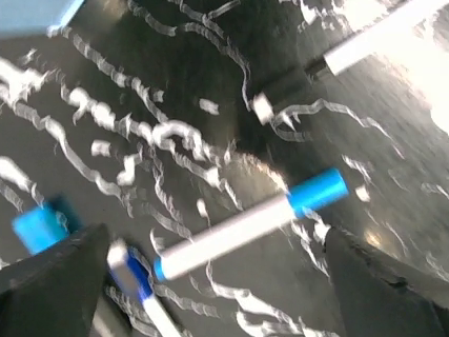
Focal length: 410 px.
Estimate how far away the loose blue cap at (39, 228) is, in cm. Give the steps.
Physical size ≈ 2.5 cm
Edge pixels: (21, 239), (57, 218)
Size in pixels = √((57 − 21)² + (239 − 218)²) = 42 px
Depth = focal length × physical size / size in pixels = 410 × 2.5 / 42 = 24.4 cm
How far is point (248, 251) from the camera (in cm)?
24.6
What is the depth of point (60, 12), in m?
0.202
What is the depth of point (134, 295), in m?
0.263
